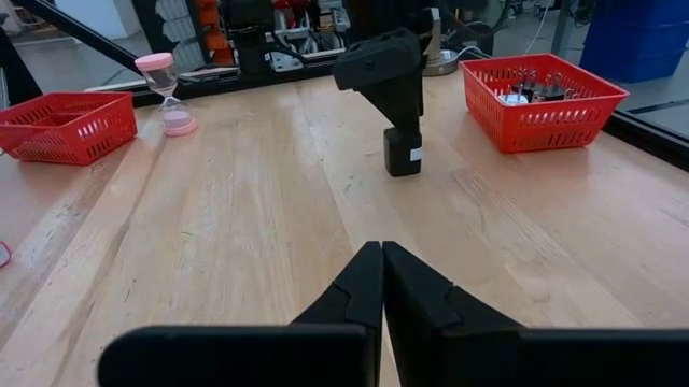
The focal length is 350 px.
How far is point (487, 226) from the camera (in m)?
0.270
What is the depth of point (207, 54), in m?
2.340
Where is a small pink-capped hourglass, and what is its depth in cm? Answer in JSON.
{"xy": [156, 63], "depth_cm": 42.5}
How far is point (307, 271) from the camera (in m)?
0.251
